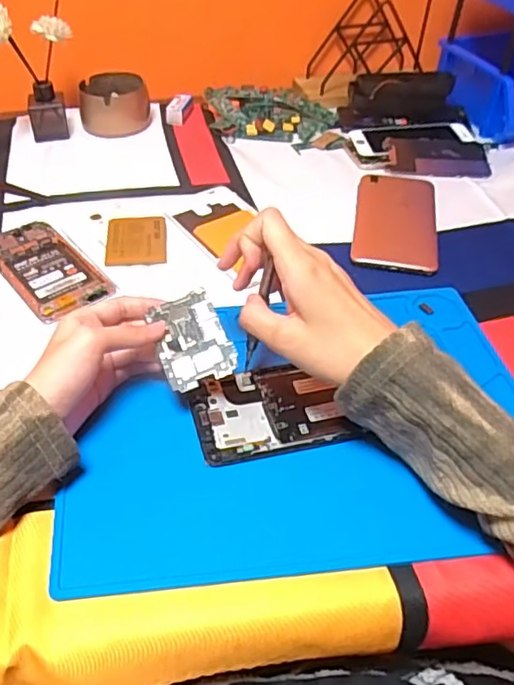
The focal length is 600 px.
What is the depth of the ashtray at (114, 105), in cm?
74.8
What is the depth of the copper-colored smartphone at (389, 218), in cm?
57.2
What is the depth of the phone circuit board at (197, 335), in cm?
40.5
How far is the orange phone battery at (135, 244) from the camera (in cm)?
55.7
